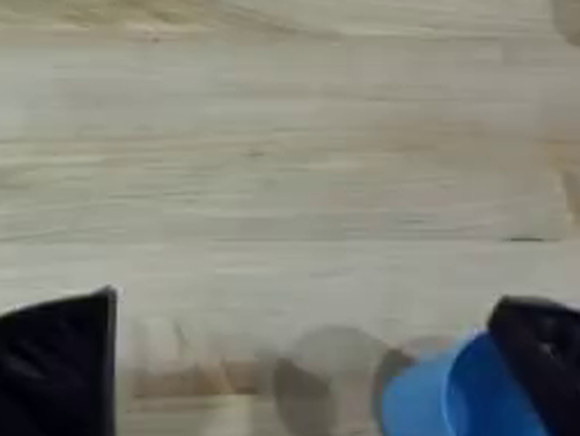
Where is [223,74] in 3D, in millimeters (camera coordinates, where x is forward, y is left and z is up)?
(538, 43, 91)

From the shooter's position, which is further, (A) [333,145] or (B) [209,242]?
(A) [333,145]

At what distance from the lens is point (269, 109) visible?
540 mm

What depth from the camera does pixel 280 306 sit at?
19.93 inches

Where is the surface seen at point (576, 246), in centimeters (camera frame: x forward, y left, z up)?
(57.3, -17.5, -1.9)

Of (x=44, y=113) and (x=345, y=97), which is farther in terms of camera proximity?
(x=345, y=97)

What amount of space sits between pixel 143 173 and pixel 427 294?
188 mm

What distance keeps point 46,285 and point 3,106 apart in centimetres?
11.5

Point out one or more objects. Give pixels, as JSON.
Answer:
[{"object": "light blue cup", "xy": [466, 416]}]

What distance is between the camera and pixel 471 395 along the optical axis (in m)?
0.498

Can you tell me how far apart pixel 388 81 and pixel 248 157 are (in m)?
0.109

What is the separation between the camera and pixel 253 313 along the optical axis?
50.0 cm

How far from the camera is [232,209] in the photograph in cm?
51.4

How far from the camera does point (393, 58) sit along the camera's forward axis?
574 mm

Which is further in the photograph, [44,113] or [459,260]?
[459,260]

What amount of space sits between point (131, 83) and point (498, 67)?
0.244 meters

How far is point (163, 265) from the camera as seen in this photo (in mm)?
493

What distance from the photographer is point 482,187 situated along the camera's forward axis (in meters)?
0.566
